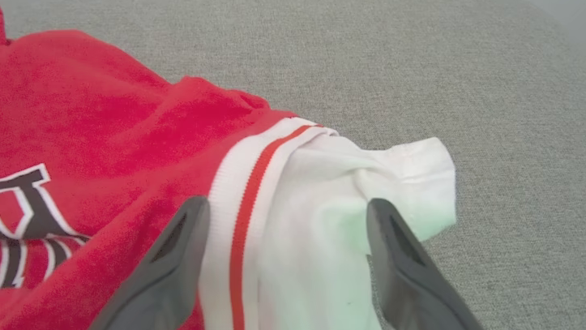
more distant of the spot at <550, 246> / the spot at <245, 316> - The spot at <550, 246>
more remote of the spot at <56, 248> and the spot at <327, 103> - The spot at <327, 103>
the spot at <106, 166> depth (from camera) - 14.2 cm
the spot at <181, 231> camera distance - 9.1 cm
